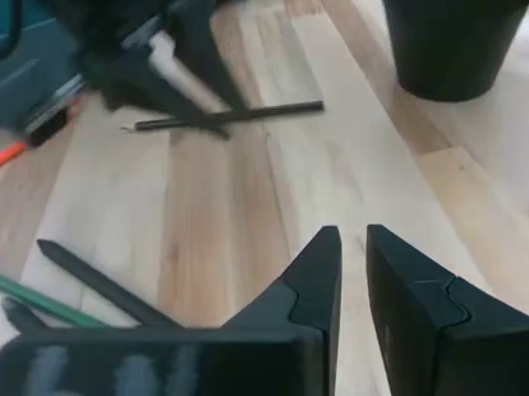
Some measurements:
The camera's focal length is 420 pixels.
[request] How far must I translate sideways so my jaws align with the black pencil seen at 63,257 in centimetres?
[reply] left by 16.4 cm
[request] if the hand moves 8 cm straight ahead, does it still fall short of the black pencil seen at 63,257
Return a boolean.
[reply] true
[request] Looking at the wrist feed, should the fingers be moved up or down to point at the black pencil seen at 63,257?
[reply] down
